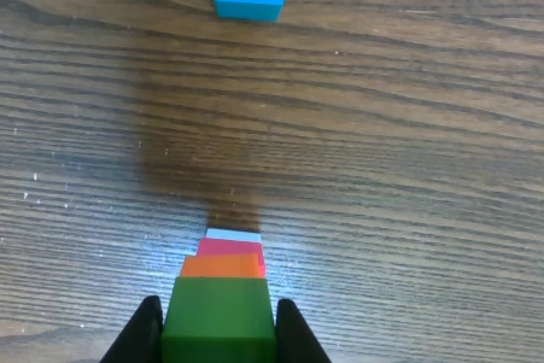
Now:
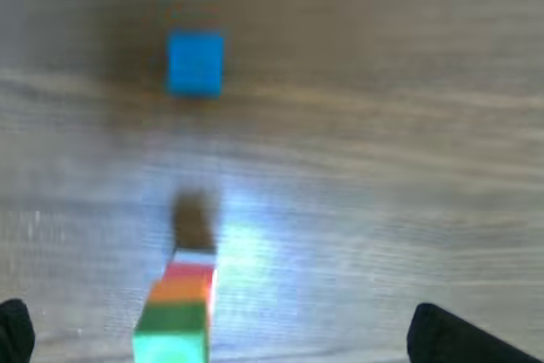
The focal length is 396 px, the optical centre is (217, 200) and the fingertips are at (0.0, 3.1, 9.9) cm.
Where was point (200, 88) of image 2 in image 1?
[255, 7]
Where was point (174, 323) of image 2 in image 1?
[223, 306]
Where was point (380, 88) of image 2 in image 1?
[487, 17]
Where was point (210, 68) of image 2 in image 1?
out of view
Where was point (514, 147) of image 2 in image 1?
out of view
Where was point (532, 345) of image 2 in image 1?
out of view
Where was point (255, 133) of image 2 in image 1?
[318, 74]
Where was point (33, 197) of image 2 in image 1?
[29, 152]
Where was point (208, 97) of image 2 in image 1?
[262, 22]
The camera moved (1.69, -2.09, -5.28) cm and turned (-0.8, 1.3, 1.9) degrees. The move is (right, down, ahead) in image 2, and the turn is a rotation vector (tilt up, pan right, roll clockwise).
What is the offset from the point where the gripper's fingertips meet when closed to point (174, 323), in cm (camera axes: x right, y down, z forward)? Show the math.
In image 1: (223, 306)
Lens distortion: small
Without the rotation = (223, 306) rotated by (0.8, -1.3, -1.9) degrees = (217, 300)
Shift in x = 217 − 174 = 43 px
Pixels from centre = 217 − 217 = 0 px
Depth = (focal length × move right − pixels from centre × move ahead) ÷ shift = (396 × 1.69 − 0 × (-5.28)) ÷ 43 = (669.24 − 0) ÷ 43 = 669.24 ÷ 43 = 15.6 cm
Right of the camera = (x − centre x) × depth ÷ focal length = (174 − 217) × 15.6 ÷ 396 = -1.7 cm
Down from the camera = (y − centre y) × depth ÷ focal length = (323 − 200) × 15.6 ÷ 396 = 4.8 cm
Offset = (right, down, depth) − fingertips = (-1.7, 4.8, 15.6) − (0.0, 3.1, 9.9) = (-1.7, 1.7, 5.7) cm
Is that point where the fingertips would close? no
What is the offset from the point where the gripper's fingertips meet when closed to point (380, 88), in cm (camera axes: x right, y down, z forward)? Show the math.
In image 1: (487, 17)
Lens distortion: small
Without the rotation = (487, 17) rotated by (0.8, -1.3, -1.9) degrees = (470, 4)
Shift in x = 470 − 380 = 90 px
Pixels from centre = 470 − 217 = 253 px
Depth = (focal length × move right − pixels from centre × move ahead) ÷ shift = (396 × 1.69 − 253 × (-5.28)) ÷ 90 = (669.24 − (-1335.84)) ÷ 90 = 2005.08 ÷ 90 = 22.3 cm
Right of the camera = (x − centre x) × depth ÷ focal length = (380 − 217) × 22.3 ÷ 396 = 9.2 cm
Down from the camera = (y − centre y) × depth ÷ focal length = (88 − 200) × 22.3 ÷ 396 = -6.3 cm
Offset = (right, down, depth) − fingertips = (9.2, -6.3, 22.3) − (0.0, 3.1, 9.9) = (9.2, -9.4, 12.4) cm
Is that point where the fingertips would close? no
